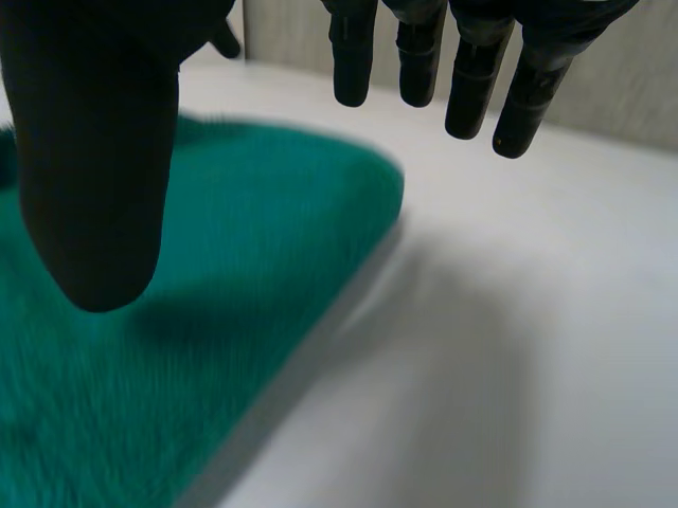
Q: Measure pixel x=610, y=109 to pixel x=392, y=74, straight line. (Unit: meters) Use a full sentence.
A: The distance separating pixel x=610, y=109 and pixel x=392, y=74 is roughly 0.319 m.
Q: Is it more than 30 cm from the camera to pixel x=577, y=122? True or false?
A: true
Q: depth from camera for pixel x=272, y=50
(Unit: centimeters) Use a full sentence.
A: From the viewpoint of this photo, pixel x=272, y=50 is 82.1 cm away.
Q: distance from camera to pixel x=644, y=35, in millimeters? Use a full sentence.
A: Pixel x=644, y=35 is at a depth of 465 mm.
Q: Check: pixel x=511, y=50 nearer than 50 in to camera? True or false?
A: true
